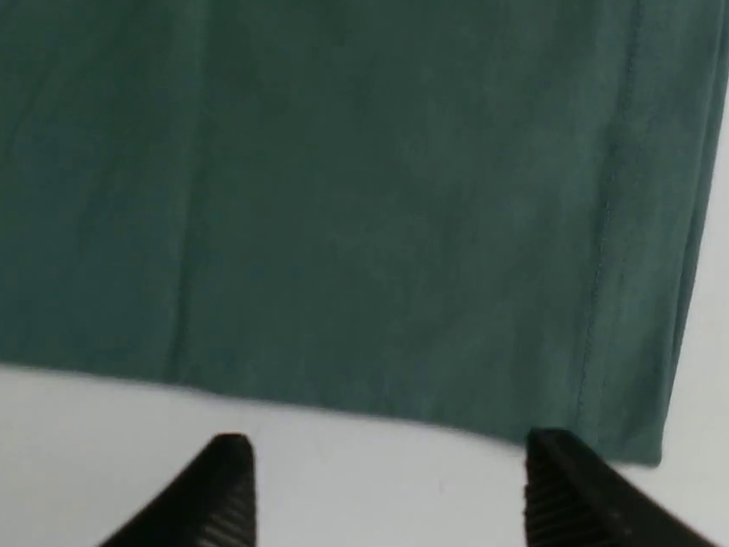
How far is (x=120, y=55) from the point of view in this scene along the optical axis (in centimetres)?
25.6

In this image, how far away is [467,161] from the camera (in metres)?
0.24

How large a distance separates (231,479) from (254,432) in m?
0.17

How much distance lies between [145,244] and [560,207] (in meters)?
0.14

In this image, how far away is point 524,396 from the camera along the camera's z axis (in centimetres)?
24.8

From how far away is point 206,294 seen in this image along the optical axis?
259 mm

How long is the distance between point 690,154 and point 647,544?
0.18m

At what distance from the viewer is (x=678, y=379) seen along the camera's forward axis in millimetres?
244

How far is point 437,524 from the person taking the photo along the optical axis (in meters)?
0.26

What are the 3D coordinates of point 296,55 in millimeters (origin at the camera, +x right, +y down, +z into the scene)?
(-22, -69, 248)

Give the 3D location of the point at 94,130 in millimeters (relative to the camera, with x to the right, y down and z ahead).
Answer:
(-90, -48, 259)

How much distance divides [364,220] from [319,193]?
0.02m

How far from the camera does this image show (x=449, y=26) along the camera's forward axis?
0.24m

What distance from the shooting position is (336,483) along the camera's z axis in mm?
260

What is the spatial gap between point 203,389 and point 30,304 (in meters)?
0.07

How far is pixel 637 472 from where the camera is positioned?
248 mm

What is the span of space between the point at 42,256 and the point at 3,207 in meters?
0.02

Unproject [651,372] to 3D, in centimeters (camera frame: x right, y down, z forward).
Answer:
(9.0, 3.1, 24.3)
